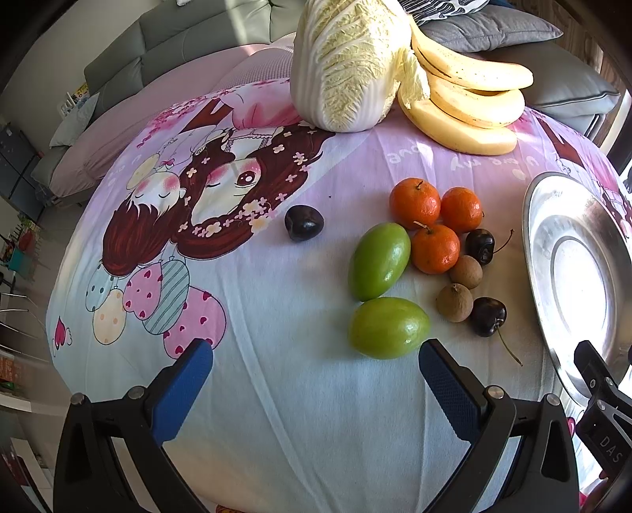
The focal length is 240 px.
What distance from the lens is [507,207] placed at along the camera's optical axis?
171 millimetres

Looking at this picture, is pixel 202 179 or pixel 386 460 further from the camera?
pixel 202 179

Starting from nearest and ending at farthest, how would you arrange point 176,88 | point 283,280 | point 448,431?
point 448,431, point 283,280, point 176,88

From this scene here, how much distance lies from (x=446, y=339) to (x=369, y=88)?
212 millimetres

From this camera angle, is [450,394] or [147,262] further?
[147,262]

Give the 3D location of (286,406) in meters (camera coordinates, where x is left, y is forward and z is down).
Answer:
(0.019, 0.145, 0.091)

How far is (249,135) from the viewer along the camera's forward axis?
0.837ft

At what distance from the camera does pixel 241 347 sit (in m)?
0.17

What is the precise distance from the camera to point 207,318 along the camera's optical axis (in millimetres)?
178

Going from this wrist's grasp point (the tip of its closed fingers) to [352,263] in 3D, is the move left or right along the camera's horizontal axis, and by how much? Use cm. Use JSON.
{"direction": "right", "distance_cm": 2.5}

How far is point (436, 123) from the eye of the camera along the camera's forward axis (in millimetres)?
190

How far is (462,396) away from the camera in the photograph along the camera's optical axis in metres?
0.07

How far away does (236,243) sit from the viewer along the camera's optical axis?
20.2 centimetres

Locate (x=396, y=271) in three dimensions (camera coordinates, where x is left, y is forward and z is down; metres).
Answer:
(-0.052, 0.149, 0.000)

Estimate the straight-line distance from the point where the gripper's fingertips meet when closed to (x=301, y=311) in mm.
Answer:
41

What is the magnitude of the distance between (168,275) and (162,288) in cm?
1.4

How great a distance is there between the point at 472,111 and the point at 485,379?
243mm

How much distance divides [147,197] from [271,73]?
0.36 meters

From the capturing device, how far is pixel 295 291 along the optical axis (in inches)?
6.95

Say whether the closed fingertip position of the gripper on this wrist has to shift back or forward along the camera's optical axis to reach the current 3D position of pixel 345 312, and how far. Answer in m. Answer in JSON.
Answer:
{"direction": "forward", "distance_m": 0.034}

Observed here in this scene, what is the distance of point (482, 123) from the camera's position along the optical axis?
6.77 inches

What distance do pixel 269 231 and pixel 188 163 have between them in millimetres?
168

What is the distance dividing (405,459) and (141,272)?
0.29 m

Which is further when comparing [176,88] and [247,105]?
[176,88]

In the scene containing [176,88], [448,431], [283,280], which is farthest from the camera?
[176,88]

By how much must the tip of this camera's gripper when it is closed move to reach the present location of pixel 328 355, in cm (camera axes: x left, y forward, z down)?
(-0.9, 2.4, 2.1)

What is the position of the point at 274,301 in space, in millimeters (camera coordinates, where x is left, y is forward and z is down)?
(30, 176, 22)
